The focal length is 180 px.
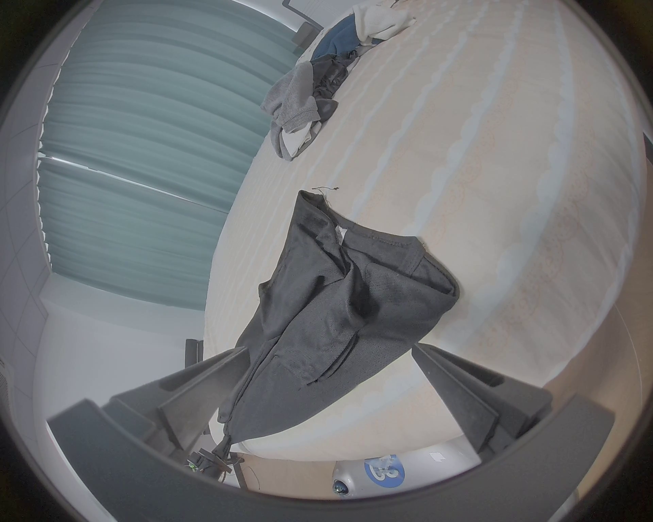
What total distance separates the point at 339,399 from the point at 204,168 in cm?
180.8

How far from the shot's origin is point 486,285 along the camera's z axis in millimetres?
85

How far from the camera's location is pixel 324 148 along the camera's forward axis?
0.29 meters

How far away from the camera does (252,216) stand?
564 millimetres

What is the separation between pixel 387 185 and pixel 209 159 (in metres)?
1.70

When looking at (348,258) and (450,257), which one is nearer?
(450,257)

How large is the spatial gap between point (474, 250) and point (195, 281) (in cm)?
257.7

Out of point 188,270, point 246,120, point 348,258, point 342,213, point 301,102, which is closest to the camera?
point 348,258

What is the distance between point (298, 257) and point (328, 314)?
0.310 ft

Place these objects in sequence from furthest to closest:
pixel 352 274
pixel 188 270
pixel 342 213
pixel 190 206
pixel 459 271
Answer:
pixel 188 270
pixel 190 206
pixel 342 213
pixel 352 274
pixel 459 271

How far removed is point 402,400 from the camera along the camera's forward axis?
104 millimetres

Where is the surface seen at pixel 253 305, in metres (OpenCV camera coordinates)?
(-0.160, 0.097, 0.365)

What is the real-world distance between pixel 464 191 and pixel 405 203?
5.1 cm

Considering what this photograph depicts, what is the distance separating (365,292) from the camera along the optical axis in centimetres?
14.3

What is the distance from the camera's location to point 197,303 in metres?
2.13

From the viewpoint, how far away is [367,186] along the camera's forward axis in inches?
7.35

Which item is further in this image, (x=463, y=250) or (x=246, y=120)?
(x=246, y=120)

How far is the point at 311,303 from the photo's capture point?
0.20 meters

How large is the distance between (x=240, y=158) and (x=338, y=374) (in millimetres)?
1723

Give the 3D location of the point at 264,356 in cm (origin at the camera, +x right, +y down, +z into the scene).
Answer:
(-9.8, 15.1, 25.1)

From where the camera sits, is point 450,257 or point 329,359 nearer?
point 450,257

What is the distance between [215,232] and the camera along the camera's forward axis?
166.2 centimetres

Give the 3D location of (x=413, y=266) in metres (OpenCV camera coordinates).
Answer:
(0.064, 0.004, 0.122)
